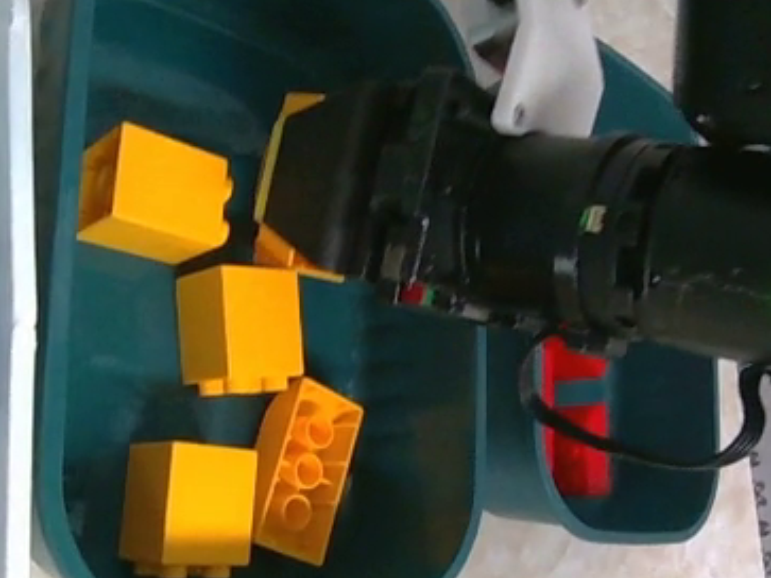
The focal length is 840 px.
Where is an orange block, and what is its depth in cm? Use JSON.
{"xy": [311, 428], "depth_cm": 32.5}
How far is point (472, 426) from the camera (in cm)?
32.0
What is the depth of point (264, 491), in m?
0.30
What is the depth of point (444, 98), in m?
0.23
